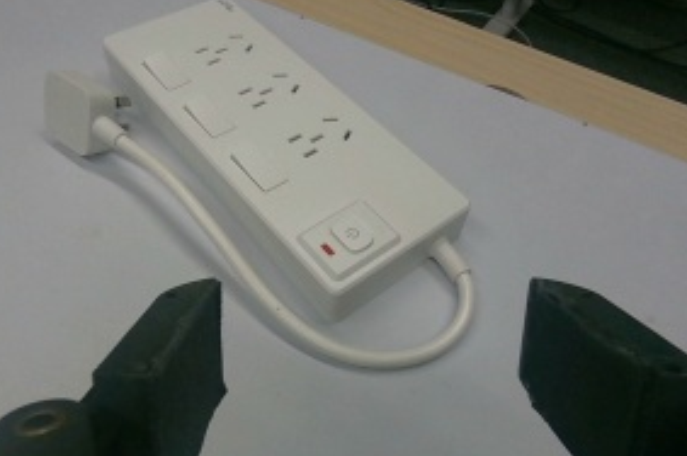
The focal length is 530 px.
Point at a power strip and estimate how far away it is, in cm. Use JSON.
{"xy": [333, 195], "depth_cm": 24.4}
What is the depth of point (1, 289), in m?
0.234
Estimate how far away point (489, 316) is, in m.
0.244
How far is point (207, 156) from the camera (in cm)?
25.4
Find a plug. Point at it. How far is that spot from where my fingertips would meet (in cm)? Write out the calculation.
Where the fingertips would meet: at (366, 313), depth ≈ 11.2 cm
Plug: at (81, 100), depth ≈ 25.8 cm
Forward = object depth − fingertip depth = 25.8 − 11.2 = 14.6 cm
Right of the fingertips ≈ -12.8 cm
Down from the fingertips ≈ -9.6 cm
Straight-line distance = √(forward² + right² + down²) = √(14.6² + (-12.8)² + (-9.6)²) = 21.7 cm
